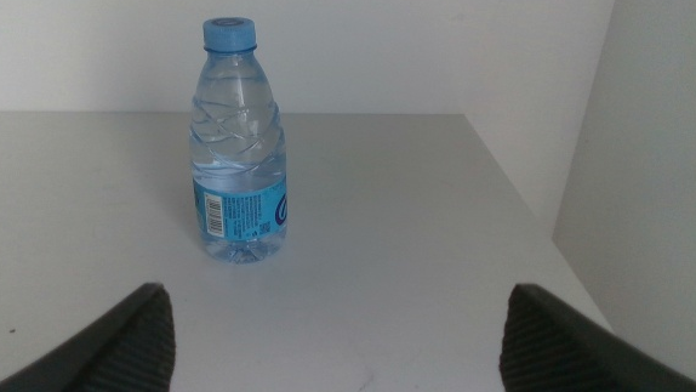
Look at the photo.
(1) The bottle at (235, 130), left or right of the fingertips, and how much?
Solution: 57 mm to the left, roughly.
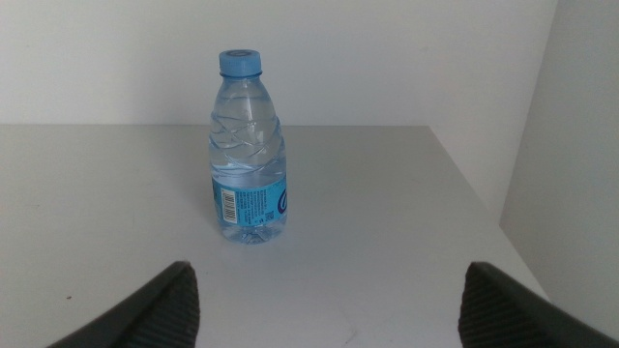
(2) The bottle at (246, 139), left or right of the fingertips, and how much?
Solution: 59 mm to the left, roughly.
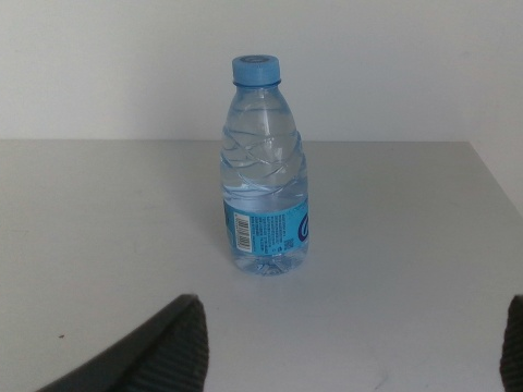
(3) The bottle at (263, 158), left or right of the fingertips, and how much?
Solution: 57 mm to the left, roughly.
